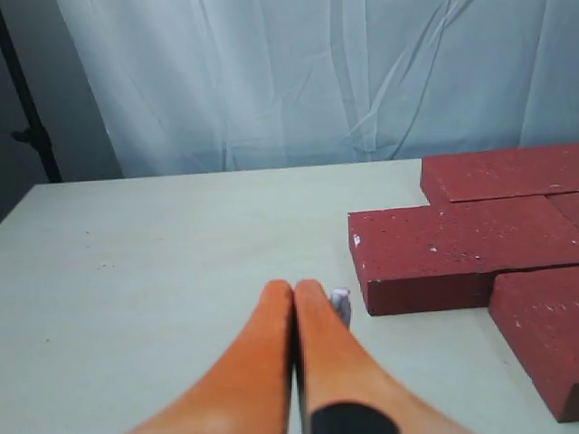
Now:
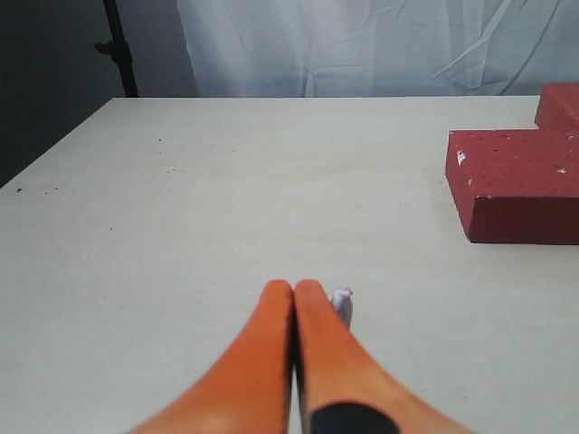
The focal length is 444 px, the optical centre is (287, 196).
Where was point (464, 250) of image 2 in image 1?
[365, 325]
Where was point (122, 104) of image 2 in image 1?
[45, 192]
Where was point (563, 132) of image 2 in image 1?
[435, 208]
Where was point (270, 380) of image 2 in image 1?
on the gripper
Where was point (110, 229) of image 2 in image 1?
[48, 341]
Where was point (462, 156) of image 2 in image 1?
[358, 240]
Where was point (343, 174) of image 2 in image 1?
[263, 254]
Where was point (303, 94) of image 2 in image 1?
[224, 166]
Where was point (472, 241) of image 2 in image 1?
[372, 315]
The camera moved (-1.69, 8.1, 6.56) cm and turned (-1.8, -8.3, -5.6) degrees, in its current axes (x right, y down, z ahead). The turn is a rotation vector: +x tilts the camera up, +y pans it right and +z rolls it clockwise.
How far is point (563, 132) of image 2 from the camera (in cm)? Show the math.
Same point in image 1: (435, 208)
Lens distortion: small
Without the rotation = (435, 208) rotated by (1.8, 8.3, 5.6) degrees = (509, 213)
Shift in y = 213 - 132 = 81 px
Pixels from centre = 213 - 196 = 17 px
Depth = (focal length × move down - pixels from centre × move ahead) / shift = (444 × 8.1 - 17 × 6.56) / 81 = (3596.4 - 111.52) / 81 = 3484.88 / 81 = 43.0 cm
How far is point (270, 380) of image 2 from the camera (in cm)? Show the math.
Same point in image 1: it moves with the camera, so can't triangulate
Depth by eye ≈ 7.2 cm
